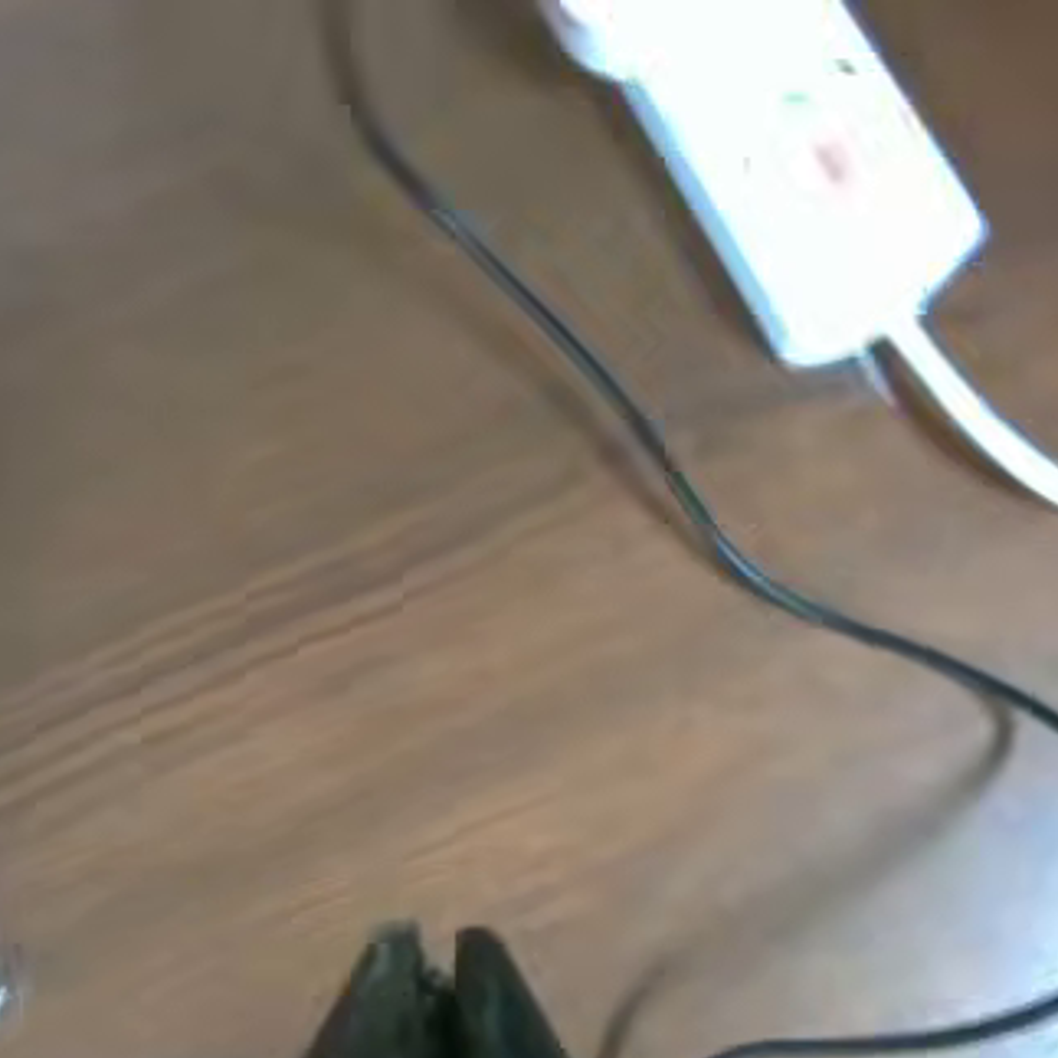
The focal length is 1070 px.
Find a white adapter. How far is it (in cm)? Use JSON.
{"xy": [807, 165], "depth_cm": 31.1}
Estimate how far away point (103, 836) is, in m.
0.341
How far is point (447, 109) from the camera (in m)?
0.364
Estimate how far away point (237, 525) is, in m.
0.350
